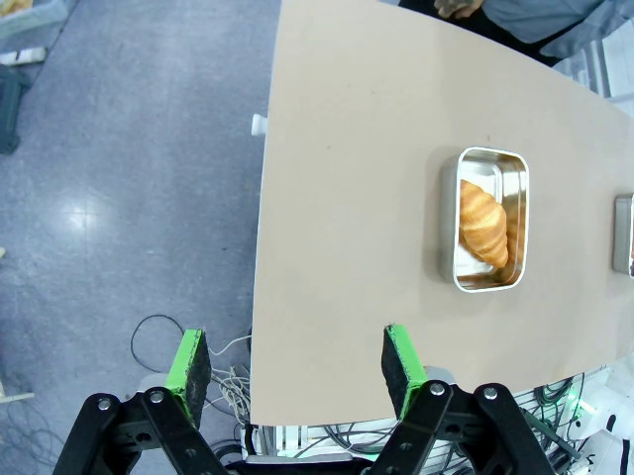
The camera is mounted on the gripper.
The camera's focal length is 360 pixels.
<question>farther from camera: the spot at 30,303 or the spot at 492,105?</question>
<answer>the spot at 30,303</answer>
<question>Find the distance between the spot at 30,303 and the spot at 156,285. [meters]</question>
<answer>about 0.61 m</answer>
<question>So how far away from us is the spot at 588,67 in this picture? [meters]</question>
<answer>about 1.60 m</answer>
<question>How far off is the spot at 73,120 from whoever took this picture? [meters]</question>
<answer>about 1.14 m</answer>
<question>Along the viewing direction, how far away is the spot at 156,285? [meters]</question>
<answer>about 1.29 m</answer>
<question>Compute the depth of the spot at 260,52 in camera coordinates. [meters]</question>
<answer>about 1.26 m</answer>
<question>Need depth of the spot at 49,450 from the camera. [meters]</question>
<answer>about 1.25 m</answer>
